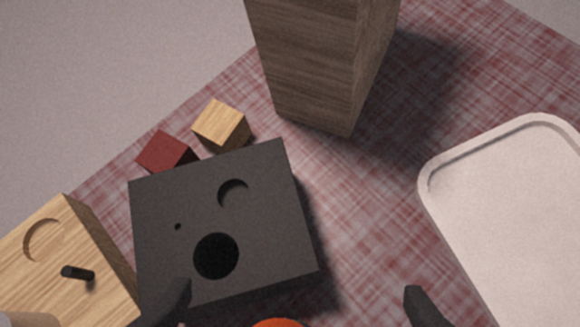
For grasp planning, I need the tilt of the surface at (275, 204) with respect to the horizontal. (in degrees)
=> 0
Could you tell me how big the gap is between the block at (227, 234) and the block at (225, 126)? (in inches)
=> 1.1
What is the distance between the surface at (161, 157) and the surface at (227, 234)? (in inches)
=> 4.3
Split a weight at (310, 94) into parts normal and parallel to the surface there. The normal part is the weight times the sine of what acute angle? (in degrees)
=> 0
